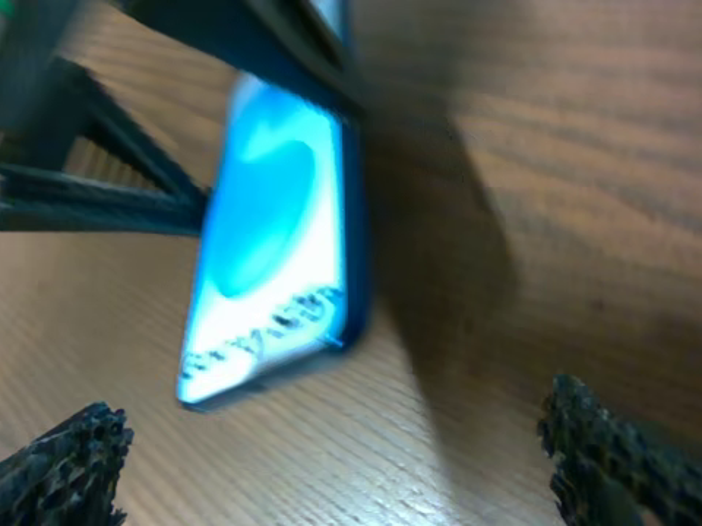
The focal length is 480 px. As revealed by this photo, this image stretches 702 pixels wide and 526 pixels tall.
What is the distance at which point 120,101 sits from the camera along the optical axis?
0.291 m

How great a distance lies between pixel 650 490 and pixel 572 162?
0.120 meters

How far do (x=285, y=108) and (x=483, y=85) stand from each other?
0.078m

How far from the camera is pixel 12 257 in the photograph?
0.291 metres

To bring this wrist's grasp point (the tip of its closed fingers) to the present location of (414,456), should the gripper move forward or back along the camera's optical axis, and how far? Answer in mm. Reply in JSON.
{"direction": "forward", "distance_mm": 59}

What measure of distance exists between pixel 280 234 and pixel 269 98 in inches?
2.54

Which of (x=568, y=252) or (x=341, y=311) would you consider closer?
(x=341, y=311)

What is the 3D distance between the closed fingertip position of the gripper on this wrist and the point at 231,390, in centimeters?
3.9

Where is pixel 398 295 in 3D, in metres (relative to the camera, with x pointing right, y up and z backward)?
(0.017, -0.012, -0.173)

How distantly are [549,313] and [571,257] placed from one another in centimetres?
1.9

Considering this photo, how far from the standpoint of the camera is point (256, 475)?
0.175m

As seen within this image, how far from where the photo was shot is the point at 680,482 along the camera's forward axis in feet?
0.208

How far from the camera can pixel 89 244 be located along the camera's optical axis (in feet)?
0.853

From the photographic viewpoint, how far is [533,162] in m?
0.167

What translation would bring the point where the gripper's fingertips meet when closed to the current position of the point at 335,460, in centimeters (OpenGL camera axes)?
(0.2, -3.4, -6.9)

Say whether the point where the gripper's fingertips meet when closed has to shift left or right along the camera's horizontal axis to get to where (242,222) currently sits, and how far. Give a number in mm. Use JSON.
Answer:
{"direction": "left", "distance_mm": 27}

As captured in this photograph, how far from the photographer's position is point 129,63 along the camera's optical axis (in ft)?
0.983

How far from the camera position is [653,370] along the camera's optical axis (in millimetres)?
136

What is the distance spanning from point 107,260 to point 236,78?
0.121 m

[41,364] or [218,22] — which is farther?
[41,364]

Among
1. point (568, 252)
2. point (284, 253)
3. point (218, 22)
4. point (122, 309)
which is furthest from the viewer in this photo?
point (122, 309)

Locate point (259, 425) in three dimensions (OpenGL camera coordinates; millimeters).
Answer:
(-35, -63, -180)

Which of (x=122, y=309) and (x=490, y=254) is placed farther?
(x=122, y=309)

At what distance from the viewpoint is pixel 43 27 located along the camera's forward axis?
0.270ft

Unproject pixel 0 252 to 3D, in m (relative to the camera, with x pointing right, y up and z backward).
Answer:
(-0.236, 0.007, -0.300)

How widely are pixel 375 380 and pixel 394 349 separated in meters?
0.013

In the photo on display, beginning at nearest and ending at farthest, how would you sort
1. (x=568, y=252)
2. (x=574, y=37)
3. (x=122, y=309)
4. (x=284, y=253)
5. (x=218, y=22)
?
(x=218, y=22)
(x=284, y=253)
(x=568, y=252)
(x=574, y=37)
(x=122, y=309)
